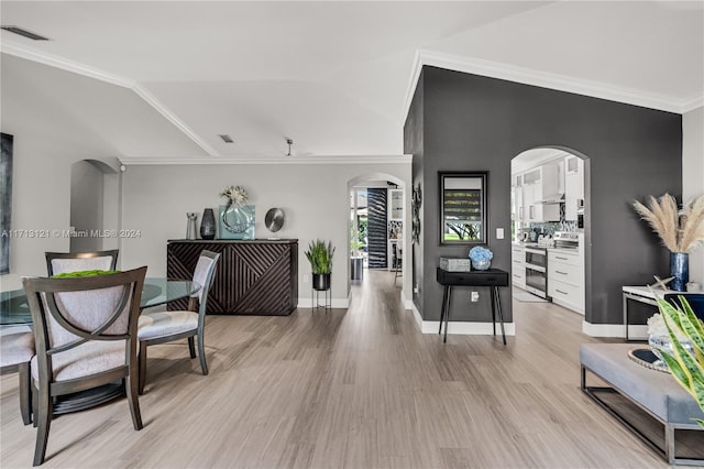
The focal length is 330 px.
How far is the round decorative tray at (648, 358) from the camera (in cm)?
213.3
